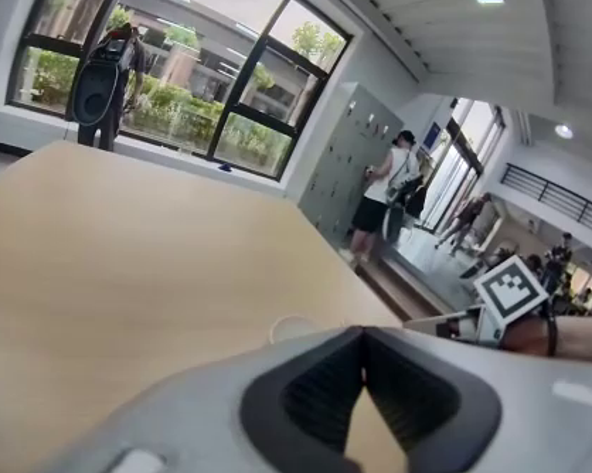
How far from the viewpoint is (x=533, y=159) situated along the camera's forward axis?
145.31 inches

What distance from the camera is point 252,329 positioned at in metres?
0.335

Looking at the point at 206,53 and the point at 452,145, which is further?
the point at 452,145

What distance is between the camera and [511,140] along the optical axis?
4.009 meters

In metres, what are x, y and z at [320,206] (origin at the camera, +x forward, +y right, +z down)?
(2.404, 0.276, -0.347)

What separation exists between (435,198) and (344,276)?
505.7 cm

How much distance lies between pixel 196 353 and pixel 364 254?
240.1cm

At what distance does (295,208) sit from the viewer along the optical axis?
950mm

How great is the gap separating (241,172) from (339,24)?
6.989ft

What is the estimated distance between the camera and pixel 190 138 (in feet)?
7.141

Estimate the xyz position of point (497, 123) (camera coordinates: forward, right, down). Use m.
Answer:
(3.731, 5.442, -3.175)

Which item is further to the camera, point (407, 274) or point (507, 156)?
point (507, 156)

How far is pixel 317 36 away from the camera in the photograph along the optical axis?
1.903 meters

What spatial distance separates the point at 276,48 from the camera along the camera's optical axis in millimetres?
1894

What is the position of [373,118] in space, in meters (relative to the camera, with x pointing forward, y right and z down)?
(2.005, 0.791, -1.299)

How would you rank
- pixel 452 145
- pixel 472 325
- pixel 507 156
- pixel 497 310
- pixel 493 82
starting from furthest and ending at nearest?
1. pixel 507 156
2. pixel 452 145
3. pixel 493 82
4. pixel 472 325
5. pixel 497 310

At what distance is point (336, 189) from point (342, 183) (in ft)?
0.304

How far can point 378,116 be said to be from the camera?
79.30 inches

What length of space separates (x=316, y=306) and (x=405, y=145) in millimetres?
2498

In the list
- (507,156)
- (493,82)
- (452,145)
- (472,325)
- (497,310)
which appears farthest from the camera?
(507,156)

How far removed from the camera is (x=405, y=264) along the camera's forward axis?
240.5 cm

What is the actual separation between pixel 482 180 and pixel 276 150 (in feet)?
19.493

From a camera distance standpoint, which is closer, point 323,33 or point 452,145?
point 323,33
